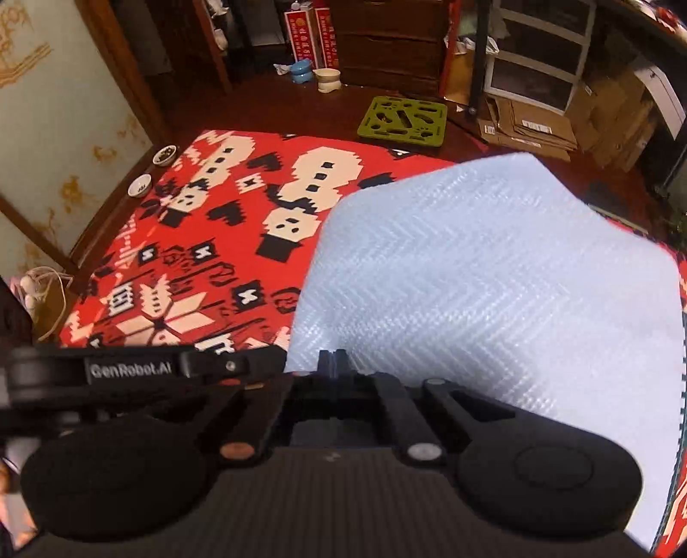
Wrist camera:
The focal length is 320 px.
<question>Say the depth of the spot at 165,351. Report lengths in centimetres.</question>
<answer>12.7 centimetres.</answer>
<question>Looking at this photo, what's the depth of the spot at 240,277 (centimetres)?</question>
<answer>25.1 centimetres.</answer>
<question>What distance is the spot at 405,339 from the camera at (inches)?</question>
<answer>4.2 inches.</answer>
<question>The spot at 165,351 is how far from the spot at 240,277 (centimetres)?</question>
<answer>12.9 centimetres.</answer>
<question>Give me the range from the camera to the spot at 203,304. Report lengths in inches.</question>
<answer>9.6 inches.</answer>
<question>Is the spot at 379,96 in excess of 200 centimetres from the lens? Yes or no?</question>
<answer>No.</answer>
